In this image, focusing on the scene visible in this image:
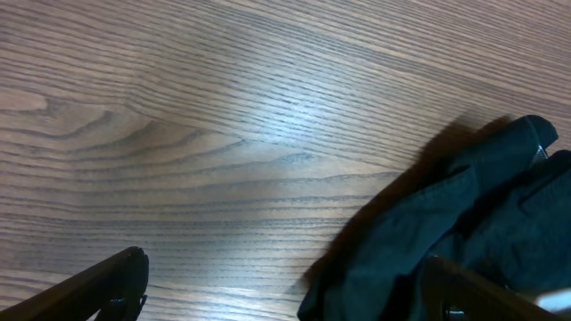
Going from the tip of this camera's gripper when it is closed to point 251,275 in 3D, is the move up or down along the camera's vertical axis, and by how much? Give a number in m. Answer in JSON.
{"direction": "down", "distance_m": 0.059}

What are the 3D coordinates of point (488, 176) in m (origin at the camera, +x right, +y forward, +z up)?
(0.162, 0.230, -0.013)

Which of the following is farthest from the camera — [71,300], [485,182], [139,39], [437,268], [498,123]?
[498,123]

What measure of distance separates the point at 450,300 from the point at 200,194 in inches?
6.98

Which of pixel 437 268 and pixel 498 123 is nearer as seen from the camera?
pixel 437 268

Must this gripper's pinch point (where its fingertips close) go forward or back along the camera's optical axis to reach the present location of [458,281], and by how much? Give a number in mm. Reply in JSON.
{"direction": "back", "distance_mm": 20}

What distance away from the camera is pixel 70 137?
0.644ft

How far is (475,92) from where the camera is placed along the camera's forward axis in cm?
25.1

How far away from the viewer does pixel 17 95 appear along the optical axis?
7.37 inches

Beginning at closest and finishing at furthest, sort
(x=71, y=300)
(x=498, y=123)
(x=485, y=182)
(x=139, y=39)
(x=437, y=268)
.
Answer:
1. (x=71, y=300)
2. (x=437, y=268)
3. (x=139, y=39)
4. (x=485, y=182)
5. (x=498, y=123)

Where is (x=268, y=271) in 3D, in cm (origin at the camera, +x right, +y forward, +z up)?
(-1.5, 23.7, -9.0)

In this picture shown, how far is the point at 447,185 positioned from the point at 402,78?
9.2cm

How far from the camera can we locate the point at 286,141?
0.23 m

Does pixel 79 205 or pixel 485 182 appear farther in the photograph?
pixel 485 182

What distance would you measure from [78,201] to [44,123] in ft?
0.19

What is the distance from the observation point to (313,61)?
0.22 metres

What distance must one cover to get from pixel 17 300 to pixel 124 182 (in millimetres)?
111

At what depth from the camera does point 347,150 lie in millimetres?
236

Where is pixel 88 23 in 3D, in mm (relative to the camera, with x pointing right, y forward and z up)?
(-131, 190, 91)

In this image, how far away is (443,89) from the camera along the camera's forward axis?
24.5 cm

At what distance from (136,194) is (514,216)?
0.936 feet

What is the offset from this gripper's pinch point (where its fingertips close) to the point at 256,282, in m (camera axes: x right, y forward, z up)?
(-0.024, 0.141, -0.065)

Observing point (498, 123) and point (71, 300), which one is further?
point (498, 123)

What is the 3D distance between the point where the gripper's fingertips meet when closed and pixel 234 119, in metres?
0.14

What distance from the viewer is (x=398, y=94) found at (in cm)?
23.8

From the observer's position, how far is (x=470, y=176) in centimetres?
22.6

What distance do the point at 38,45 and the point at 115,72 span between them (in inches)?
1.86
